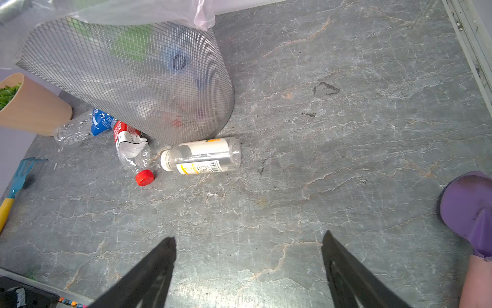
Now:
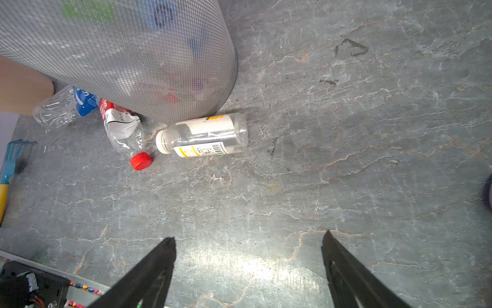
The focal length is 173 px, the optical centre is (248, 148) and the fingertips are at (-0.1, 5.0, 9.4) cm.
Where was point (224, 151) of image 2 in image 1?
[219, 169]
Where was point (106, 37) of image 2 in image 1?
[137, 77]
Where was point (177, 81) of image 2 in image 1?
[184, 110]
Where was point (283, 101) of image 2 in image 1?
[271, 129]
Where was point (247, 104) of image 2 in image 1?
[241, 131]
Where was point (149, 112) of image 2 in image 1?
[158, 134]
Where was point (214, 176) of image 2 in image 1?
[210, 193]
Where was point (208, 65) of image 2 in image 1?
[210, 99]
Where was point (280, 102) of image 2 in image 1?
[269, 130]
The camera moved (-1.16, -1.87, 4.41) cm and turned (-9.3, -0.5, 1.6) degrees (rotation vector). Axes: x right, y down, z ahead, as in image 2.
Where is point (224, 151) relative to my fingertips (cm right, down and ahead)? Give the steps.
In image 1: (219, 169)
Lens distortion: small
Corrected for the turn = (219, 169) rotated by (9.3, 0.5, -1.6) degrees = (221, 142)
Parallax in y = 142 - 151 = -9 px, too small to triangulate
Estimated depth: about 26.5 cm
Right of the camera = (x - centre x) * depth / focal length = (224 - 248) * 26.5 / 173 = -3.7 cm
Down from the camera = (y - centre y) * depth / focal length = (151 - 148) * 26.5 / 173 = 0.5 cm
From the fingertips = (right, down, depth) - fingertips = (-3.7, 0.5, 26.5) - (-0.1, 5.0, 9.4) = (-3.6, -4.5, 17.1) cm
Between the fingers? no
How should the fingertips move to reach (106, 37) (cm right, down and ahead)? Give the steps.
In image 1: (137, 77)
Lens distortion: small
Corrected for the turn = (137, 77) rotated by (9.3, 0.5, -1.6) degrees = (127, 46)
Parallax in x = 127 - 106 = 21 px
Pixels from centre = 127 - 248 = -121 px
Depth = (focal length * move right - pixels from centre * move ahead) / parallax = (173 * (-1.16) - (-121) * 4.41) / 21 = (-200.68 - (-533.61)) / 21 = 332.93 / 21 = 15.9 cm
Right of the camera: about -13.1 cm
Down from the camera: about -9.6 cm
From the fingertips = (right, down, depth) - fingertips = (-13.1, -9.6, 15.9) - (-0.1, 5.0, 9.4) = (-13.0, -14.6, 6.5) cm
Between the fingers? no
